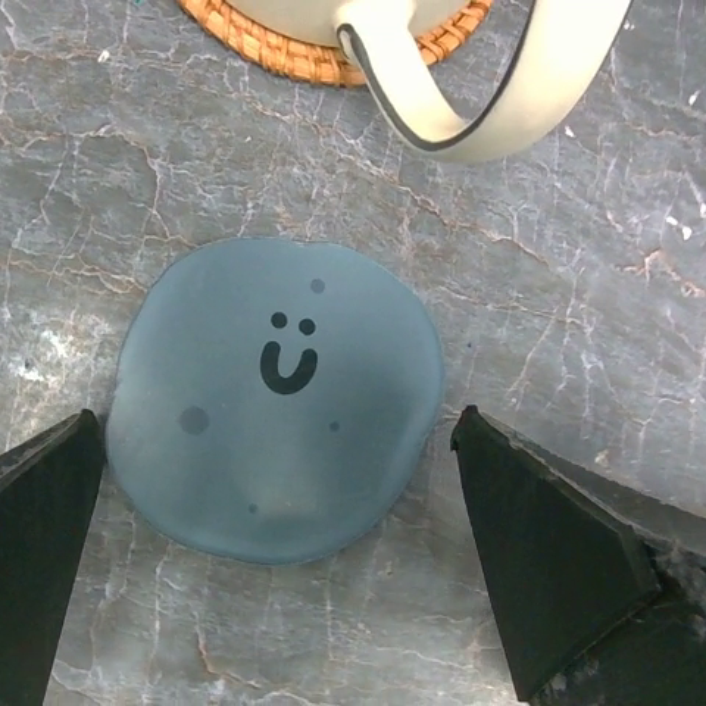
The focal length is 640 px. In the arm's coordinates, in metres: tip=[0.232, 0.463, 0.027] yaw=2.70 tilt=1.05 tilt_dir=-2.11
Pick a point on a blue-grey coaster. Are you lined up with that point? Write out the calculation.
Blue-grey coaster: at (281, 378)
Going straight down, the gripper lands at: (270, 428)
Error right in the picture ≈ 0.003 m
Error up in the picture ≈ 0.012 m
Picture right, in the arm's axes = (cos(yaw), sin(yaw)) = (cos(2.70), sin(2.70)) = (-0.904, 0.427)
Picture up, in the arm's axes = (-sin(yaw), cos(yaw)) = (-0.427, -0.904)
Move = error right × picture right + error up × picture up = 0.003 × (-0.904, 0.427) + 0.012 × (-0.427, -0.904) = (-0.008, -0.010) m
Goal = tip + move = (0.232, 0.463) + (-0.008, -0.010) = (0.224, 0.453) m
Length of the move = √((-0.008)² + (-0.010)²) = 0.013 m
Lined up (within 0.02 m)? 0.013 < 0.02, so yes
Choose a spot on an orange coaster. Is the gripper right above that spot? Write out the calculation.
Orange coaster: at (308, 62)
Going straight down, the gripper lands at: (270, 428)
Error right in the picture ≈ 0.009 m
Error up in the picture ≈ 0.096 m
Picture right, in the arm's axes = (cos(yaw), sin(yaw)) = (cos(2.70), sin(2.70)) = (-0.904, 0.427)
Picture up, in the arm's axes = (-sin(yaw), cos(yaw)) = (-0.427, -0.904)
Move = error right × picture right + error up × picture up = 0.009 × (-0.904, 0.427) + 0.096 × (-0.427, -0.904) = (-0.049, -0.083) m
Goal = tip + move = (0.232, 0.463) + (-0.049, -0.083) = (0.183, 0.380) m
Length of the move = √((-0.049)² + (-0.083)²) = 0.096 m
Lined up (within 0.02 m)? 0.096 ≥ 0.02, so no
